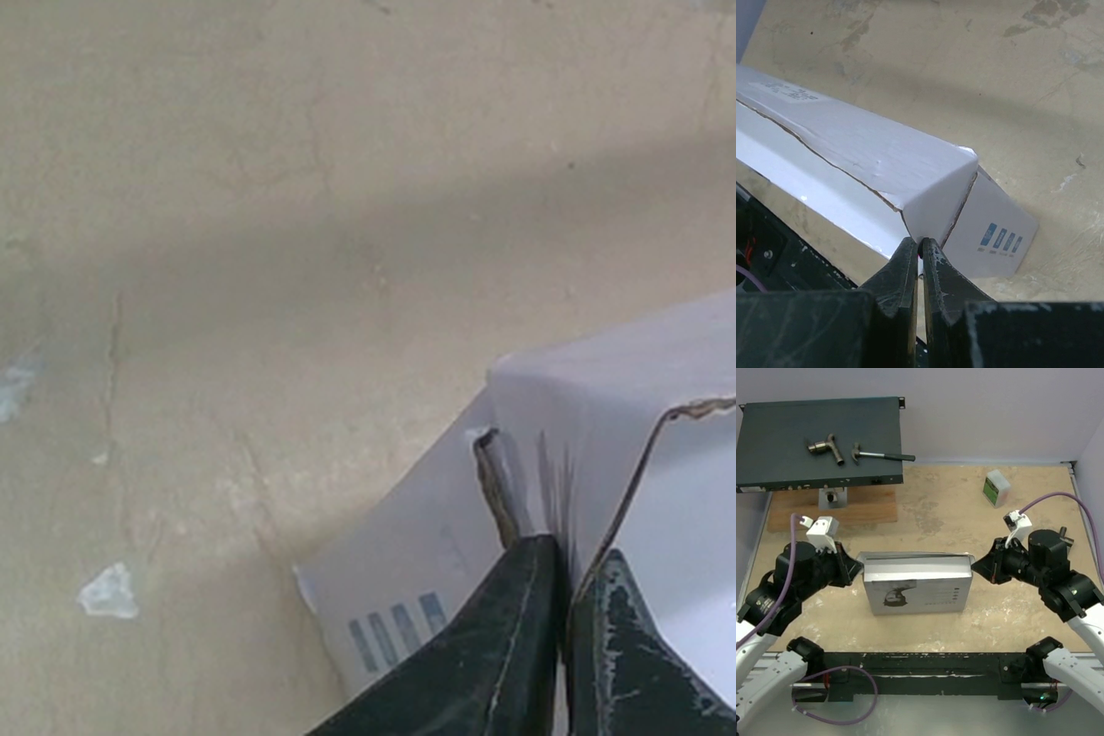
the spot at pixel (547, 30) camera distance = 42.4 cm
the spot at pixel (361, 456) distance from viewpoint = 37.2 cm
the spot at pixel (180, 547) depth (from camera) = 35.5 cm
the spot at pixel (96, 12) depth from viewpoint = 38.8 cm
farther of the spot at pixel (666, 510) and the spot at pixel (287, 292) = the spot at pixel (287, 292)
true distance the spot at pixel (287, 292) to the spot at pixel (96, 12) = 11.2 cm
the spot at pixel (148, 537) camera distance = 35.5 cm
